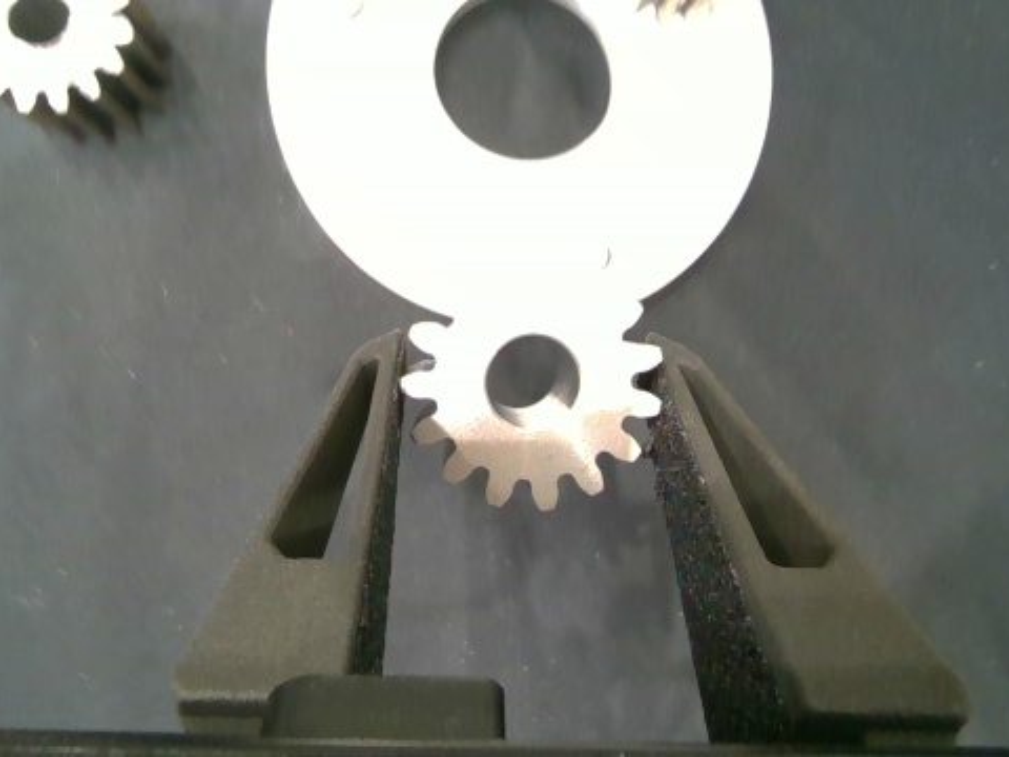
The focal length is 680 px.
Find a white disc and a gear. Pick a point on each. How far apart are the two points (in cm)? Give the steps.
White disc: at (467, 223), depth ≈ 18.5 cm
Gear: at (66, 55), depth ≈ 15.8 cm
Difference in the image plane ≈ 10.0 cm
Depth difference = 18.5 - 15.8 = 2.7 cm
Straight-line distance = √(difference in the image plane² + depth difference²) = √(10.0² + 2.7²) = 10.4 cm
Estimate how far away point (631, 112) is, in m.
0.190
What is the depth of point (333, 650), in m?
0.067
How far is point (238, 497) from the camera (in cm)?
18.8
